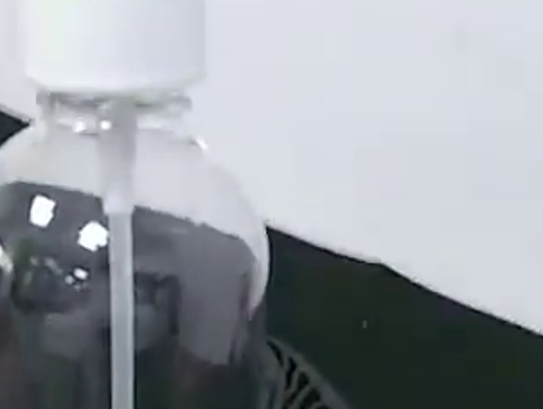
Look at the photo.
quick q: point [322, 24] under 200 mm from the cam? (Y/N)
N
quick q: point [227, 118] under 300 mm from the cam? (Y/N)
N
quick q: point [297, 182] under 300 mm from the cam? (Y/N)
N
